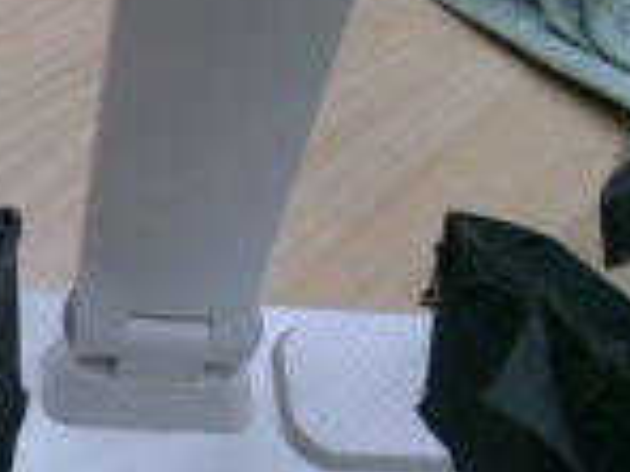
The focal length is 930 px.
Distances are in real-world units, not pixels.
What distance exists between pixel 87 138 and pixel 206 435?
0.118m

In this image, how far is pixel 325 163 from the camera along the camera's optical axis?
0.310 metres

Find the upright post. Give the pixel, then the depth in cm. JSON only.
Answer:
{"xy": [253, 2], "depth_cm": 14.3}

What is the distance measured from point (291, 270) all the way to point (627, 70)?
182 mm

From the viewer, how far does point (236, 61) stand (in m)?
0.153

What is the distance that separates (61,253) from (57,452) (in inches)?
2.70

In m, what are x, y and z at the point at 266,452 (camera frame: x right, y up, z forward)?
(-0.012, -0.050, 0.215)

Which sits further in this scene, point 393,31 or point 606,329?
point 393,31

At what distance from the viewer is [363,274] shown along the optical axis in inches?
10.94

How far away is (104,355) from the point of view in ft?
0.636

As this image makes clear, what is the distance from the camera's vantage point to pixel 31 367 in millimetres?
214

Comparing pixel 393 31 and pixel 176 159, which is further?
pixel 393 31

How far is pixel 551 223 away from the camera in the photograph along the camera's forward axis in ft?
1.039

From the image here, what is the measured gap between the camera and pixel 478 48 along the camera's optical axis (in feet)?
1.273

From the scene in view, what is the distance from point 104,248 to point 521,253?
0.099m

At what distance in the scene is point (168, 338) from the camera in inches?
7.55

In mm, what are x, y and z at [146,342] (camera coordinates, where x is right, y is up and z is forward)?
(-35, -22, 191)

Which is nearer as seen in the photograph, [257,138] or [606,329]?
[606,329]
